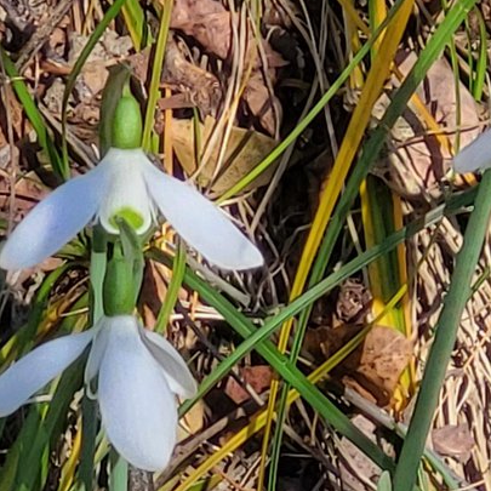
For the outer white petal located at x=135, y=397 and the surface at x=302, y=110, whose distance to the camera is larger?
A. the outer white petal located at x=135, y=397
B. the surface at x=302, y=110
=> B. the surface at x=302, y=110
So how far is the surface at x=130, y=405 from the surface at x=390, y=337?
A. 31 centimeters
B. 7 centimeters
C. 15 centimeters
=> C. 15 centimeters
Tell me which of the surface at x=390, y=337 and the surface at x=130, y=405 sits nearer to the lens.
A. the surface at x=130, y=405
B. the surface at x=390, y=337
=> A. the surface at x=130, y=405
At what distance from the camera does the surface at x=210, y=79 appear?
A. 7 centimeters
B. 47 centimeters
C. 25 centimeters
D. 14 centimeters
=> B. 47 centimeters
